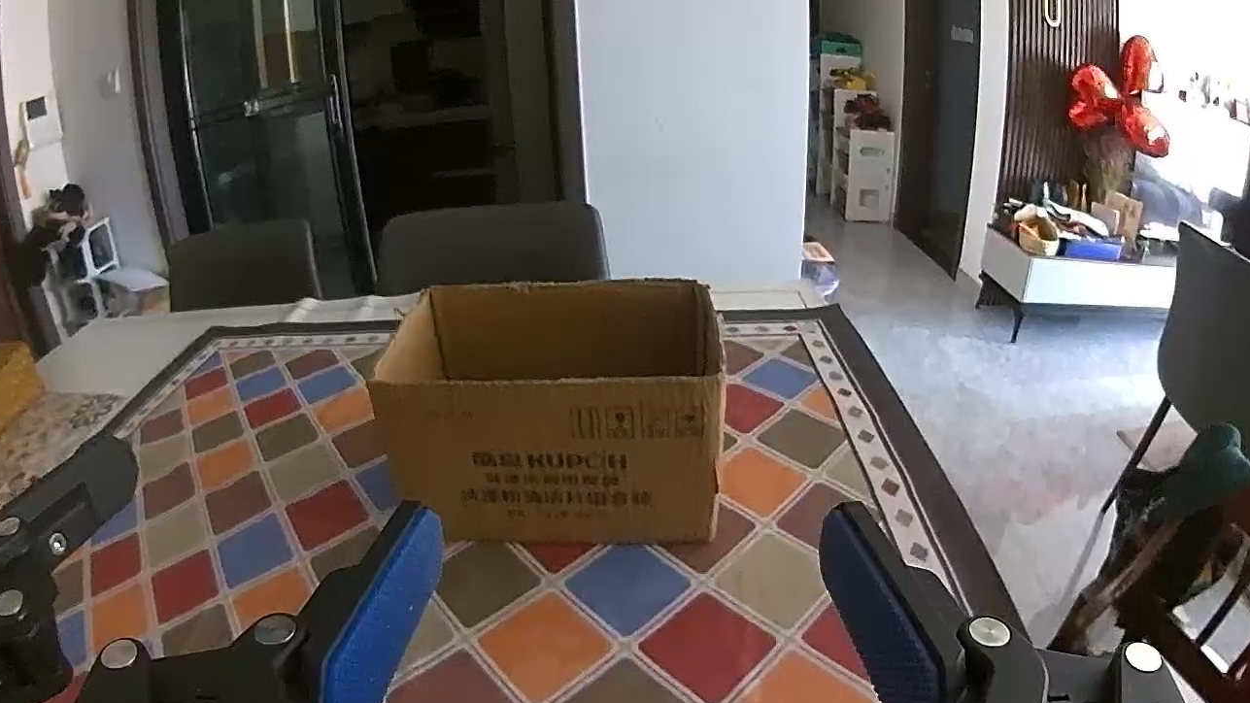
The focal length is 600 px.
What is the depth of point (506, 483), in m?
0.40
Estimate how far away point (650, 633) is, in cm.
35.8
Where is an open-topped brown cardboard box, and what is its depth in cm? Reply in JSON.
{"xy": [556, 432], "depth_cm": 37.2}
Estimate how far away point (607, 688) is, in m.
0.32
